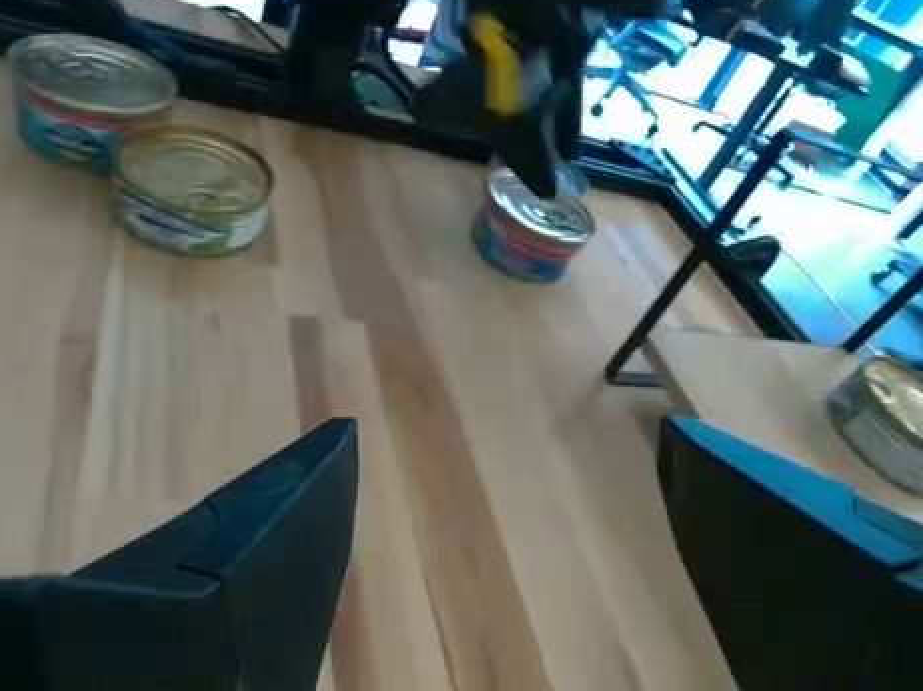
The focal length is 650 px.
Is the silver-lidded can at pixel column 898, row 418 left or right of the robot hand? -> right
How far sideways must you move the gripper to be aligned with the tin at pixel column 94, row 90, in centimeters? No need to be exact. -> left: 22 centimeters
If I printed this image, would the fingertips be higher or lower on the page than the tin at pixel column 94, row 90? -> lower
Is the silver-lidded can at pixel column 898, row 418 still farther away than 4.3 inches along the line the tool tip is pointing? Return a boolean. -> true
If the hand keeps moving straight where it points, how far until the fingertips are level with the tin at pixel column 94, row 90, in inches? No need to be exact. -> around 12 inches
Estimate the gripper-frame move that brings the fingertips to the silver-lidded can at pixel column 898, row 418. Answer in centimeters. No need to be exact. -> right: 24 centimeters, down: 12 centimeters, forward: 23 centimeters
